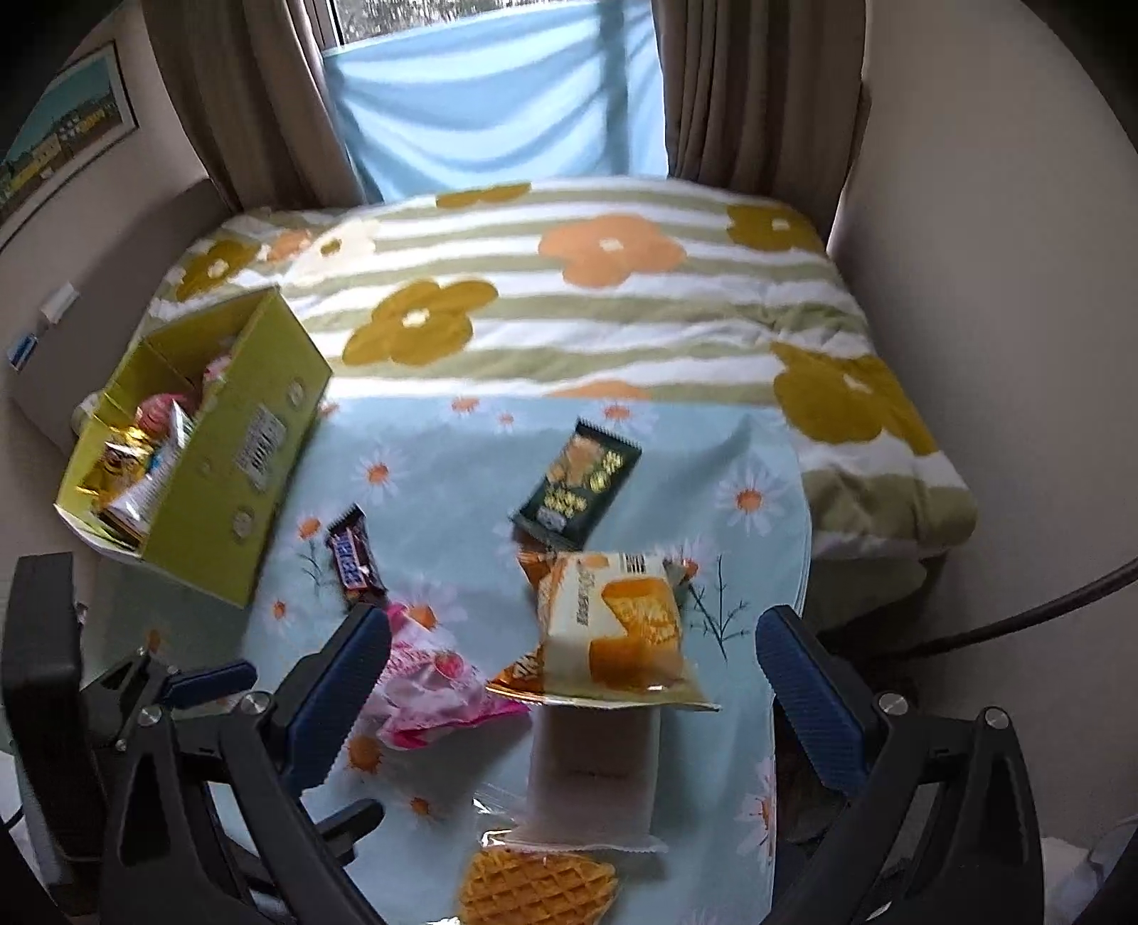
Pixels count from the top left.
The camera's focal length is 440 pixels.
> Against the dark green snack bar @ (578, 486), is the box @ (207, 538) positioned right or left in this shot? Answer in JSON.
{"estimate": "left"}
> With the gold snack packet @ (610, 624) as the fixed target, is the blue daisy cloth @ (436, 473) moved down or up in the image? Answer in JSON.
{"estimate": "down"}
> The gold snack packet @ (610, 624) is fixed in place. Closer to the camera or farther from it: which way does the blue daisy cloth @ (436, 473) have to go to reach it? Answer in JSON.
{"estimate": "closer"}
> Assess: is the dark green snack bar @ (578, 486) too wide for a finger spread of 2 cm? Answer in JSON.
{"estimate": true}
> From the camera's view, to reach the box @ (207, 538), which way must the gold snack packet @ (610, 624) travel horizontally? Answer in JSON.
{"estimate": "left"}
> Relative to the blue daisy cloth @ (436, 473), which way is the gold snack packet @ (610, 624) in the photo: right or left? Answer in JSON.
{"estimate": "right"}
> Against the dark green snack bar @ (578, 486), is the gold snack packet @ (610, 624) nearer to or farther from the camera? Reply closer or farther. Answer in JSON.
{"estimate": "closer"}
